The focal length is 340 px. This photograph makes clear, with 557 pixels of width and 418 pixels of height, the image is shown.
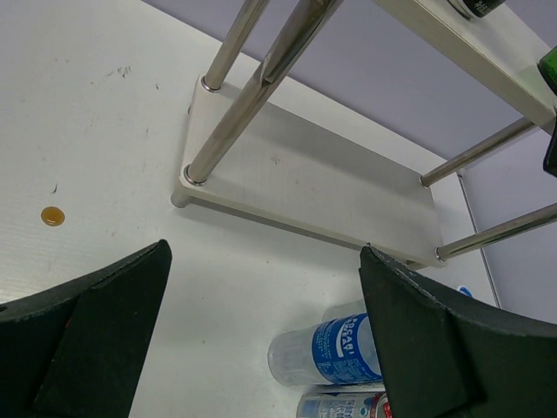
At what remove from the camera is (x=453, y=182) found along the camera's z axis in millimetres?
915

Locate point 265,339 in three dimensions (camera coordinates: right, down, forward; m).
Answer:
(-0.016, 0.166, 0.440)

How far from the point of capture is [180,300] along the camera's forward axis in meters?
0.404

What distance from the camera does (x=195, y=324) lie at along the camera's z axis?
401mm

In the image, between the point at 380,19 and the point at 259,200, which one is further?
the point at 380,19

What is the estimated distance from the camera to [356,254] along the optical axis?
23.40 inches

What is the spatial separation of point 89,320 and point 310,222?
402 millimetres

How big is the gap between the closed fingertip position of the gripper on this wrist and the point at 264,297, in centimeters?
33.1

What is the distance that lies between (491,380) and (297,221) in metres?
0.409

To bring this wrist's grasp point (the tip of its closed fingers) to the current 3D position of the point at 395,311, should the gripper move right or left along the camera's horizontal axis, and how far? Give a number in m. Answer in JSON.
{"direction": "right", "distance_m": 0.042}

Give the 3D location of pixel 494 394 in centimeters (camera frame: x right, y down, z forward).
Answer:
(3.9, 3.3, 6.1)

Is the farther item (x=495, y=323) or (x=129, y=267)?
(x=129, y=267)

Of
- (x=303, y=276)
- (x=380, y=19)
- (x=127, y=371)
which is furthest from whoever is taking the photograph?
(x=380, y=19)

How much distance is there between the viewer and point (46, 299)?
83 millimetres

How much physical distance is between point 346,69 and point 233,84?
303 mm

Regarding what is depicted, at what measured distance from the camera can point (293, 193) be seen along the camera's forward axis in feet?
1.586

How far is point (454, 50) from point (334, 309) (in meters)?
0.381

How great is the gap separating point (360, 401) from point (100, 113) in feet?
1.538

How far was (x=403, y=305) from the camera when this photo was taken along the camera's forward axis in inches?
3.88

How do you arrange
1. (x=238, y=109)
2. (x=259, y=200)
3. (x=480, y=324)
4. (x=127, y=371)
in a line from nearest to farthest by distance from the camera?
(x=480, y=324)
(x=127, y=371)
(x=238, y=109)
(x=259, y=200)

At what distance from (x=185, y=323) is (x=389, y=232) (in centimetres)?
35.0

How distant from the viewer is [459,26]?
0.803ft

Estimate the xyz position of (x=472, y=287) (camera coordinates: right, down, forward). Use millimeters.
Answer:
(430, 169, 745)

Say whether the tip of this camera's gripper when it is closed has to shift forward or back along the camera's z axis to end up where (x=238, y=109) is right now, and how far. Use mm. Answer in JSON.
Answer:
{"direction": "forward", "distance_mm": 163}

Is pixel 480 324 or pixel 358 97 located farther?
pixel 358 97

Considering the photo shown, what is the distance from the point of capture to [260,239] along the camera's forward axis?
501 mm

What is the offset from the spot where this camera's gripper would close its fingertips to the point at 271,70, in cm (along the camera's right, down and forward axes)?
(0.1, -13.0, 12.0)
